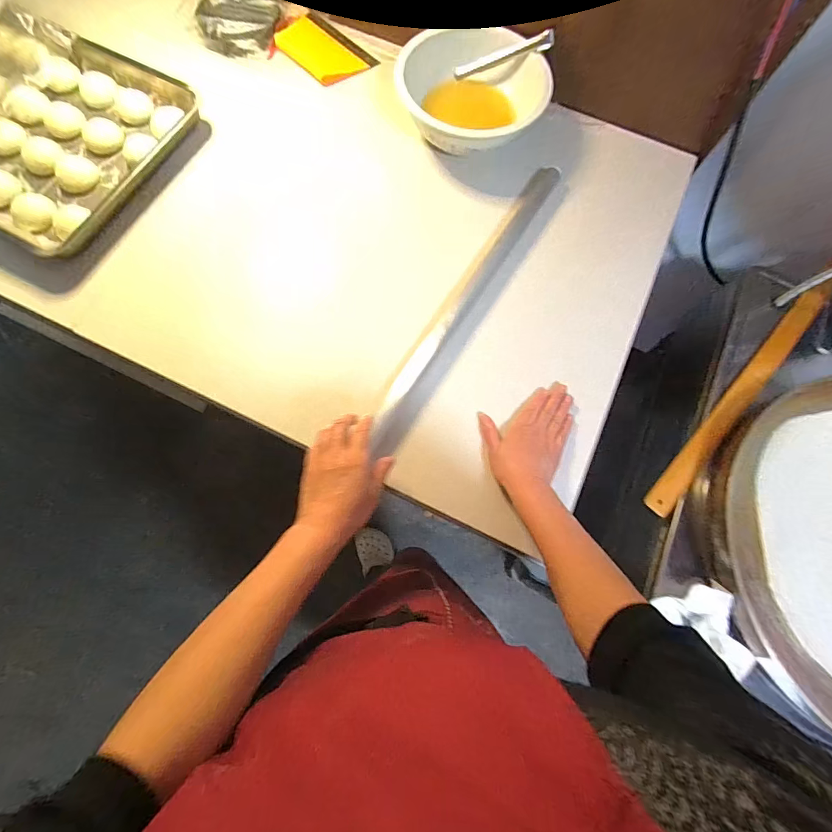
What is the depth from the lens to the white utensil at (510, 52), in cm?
70.4
